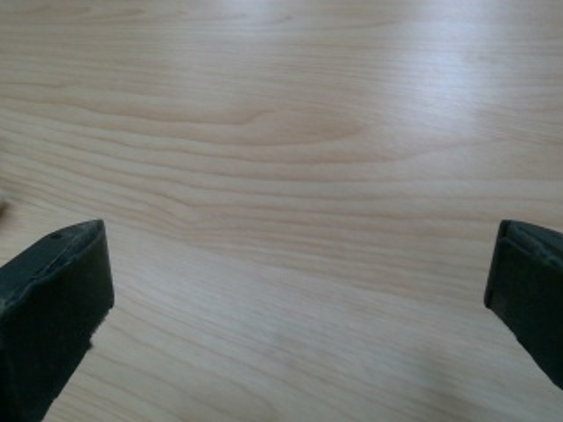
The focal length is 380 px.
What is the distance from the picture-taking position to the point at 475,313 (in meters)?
0.125

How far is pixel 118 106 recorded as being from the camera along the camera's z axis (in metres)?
0.212

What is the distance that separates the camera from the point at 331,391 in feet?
0.376

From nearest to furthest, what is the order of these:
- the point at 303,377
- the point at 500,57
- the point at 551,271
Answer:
the point at 551,271, the point at 303,377, the point at 500,57

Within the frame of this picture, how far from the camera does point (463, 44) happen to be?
21.1 cm

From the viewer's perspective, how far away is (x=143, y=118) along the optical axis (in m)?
0.202

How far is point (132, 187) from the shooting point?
17.3 cm

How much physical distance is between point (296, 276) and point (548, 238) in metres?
0.079

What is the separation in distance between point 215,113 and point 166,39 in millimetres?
93

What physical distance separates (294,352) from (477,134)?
0.124m

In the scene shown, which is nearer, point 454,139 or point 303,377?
point 303,377

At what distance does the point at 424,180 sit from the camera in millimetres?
159

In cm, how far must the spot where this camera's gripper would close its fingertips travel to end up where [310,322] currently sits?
3.3

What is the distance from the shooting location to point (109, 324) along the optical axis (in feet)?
0.436

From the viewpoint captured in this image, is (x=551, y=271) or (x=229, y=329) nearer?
(x=551, y=271)

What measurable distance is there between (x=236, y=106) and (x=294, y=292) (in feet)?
0.361

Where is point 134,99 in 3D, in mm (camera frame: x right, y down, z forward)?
(-84, -64, 214)

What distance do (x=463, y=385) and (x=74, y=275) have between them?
0.357 feet

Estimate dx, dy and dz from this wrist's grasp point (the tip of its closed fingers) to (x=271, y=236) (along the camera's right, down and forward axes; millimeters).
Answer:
(-8, 1, 37)

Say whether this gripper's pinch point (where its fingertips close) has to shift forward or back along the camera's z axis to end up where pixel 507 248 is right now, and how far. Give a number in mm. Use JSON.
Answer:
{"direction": "back", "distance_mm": 30}

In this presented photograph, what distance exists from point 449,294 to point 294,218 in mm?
62

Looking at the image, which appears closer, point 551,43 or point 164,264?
point 164,264

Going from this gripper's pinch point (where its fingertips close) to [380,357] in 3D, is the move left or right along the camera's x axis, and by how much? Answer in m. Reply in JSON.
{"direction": "right", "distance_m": 0.026}

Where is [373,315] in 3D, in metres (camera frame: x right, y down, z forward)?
(0.030, 0.035, 0.127)

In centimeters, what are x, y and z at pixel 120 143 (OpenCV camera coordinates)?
(-8.3, -3.5, 19.2)

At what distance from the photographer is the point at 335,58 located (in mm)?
217

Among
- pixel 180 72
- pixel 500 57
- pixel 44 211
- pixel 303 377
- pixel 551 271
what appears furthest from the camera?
pixel 180 72
